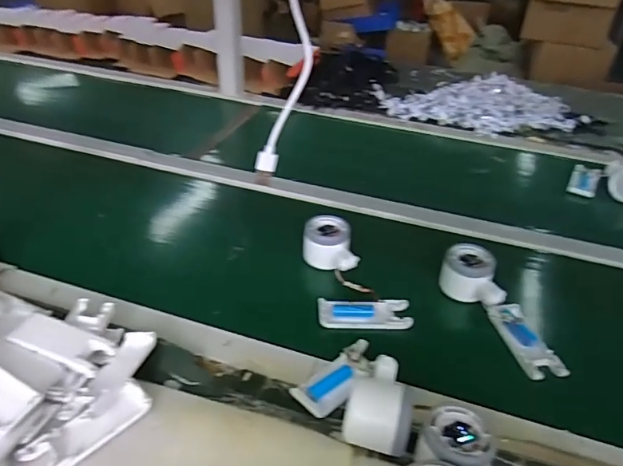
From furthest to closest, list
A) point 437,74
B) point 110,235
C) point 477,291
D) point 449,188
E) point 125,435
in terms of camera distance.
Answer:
point 437,74, point 449,188, point 110,235, point 477,291, point 125,435

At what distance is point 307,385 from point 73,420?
21.2cm

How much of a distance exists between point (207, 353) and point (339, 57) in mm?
974

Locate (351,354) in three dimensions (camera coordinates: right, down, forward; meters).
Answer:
(0.042, 0.127, 0.502)

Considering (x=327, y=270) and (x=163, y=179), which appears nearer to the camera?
(x=327, y=270)

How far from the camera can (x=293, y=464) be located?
1.373 ft

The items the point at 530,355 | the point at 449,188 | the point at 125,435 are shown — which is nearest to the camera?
the point at 125,435

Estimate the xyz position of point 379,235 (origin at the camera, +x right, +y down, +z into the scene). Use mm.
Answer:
(99, 4, 696)

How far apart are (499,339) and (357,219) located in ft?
0.888

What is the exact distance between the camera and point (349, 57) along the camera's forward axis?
4.161 feet

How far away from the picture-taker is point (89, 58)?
129.0 centimetres

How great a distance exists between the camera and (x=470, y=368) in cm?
54.5

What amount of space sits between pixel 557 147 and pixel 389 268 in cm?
55.3

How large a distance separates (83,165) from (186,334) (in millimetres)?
435

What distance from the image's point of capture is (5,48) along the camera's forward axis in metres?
1.315

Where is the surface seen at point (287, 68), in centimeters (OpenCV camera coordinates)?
(-5.8, -39.4, 115.3)

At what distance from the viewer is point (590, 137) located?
1.043 metres

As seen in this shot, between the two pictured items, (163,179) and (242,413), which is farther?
(163,179)

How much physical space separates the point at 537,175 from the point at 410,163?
0.294 metres

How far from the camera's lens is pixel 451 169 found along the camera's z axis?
1.059 metres

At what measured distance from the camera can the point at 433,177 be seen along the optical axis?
1099 mm

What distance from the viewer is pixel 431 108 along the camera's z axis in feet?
3.442

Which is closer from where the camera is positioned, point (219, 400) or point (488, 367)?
point (219, 400)
